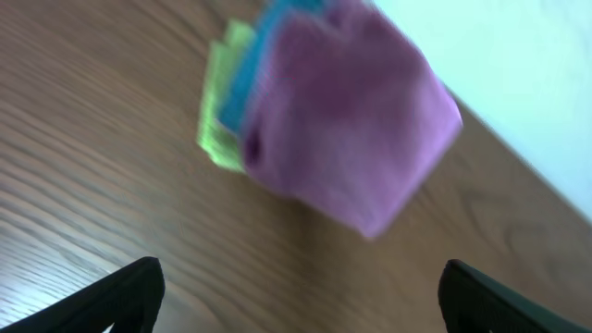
camera to the spot at <466, 48> distance pls
A. 348 mm
B. 564 mm
A
camera to the spot at <246, 129> distance pls
A. 70 mm
B. 115 mm
C. 191 mm
C
camera to the spot at <144, 128> distance pls
A. 2134 mm
B. 514 mm
C. 1047 mm
D. 252 mm
D
camera to the spot at <480, 52> distance pls
A. 748 mm
B. 160 mm
C. 346 mm
C
camera to the spot at <409, 297> distance pls
A. 706 mm
B. 168 mm
C. 1448 mm
D. 344 mm
D
camera to the spot at <272, 96> distance pls
A. 197 mm
B. 34 mm
C. 61 mm
D. 110 mm
A
